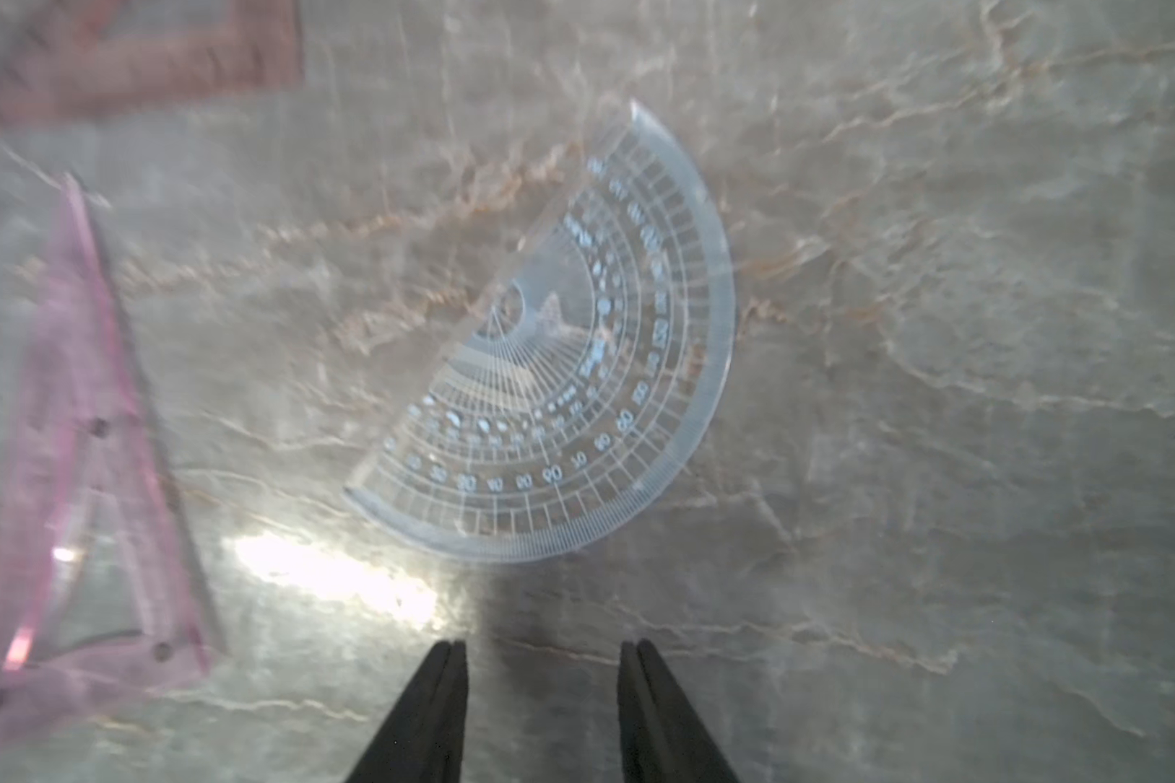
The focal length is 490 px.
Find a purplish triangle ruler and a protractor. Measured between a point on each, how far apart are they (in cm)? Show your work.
Purplish triangle ruler: at (84, 479), depth ≈ 11.5 cm
Protractor: at (560, 416), depth ≈ 10.9 cm
Difference across the image ≈ 11.3 cm
Depth difference = 11.5 - 10.9 = 0.6 cm
Straight-line distance = sqrt(difference across the image^2 + depth difference^2) = sqrt(11.3^2 + 0.6^2) = 11.3 cm
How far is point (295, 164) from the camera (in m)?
0.113
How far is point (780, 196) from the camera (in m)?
0.107
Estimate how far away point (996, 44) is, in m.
0.105
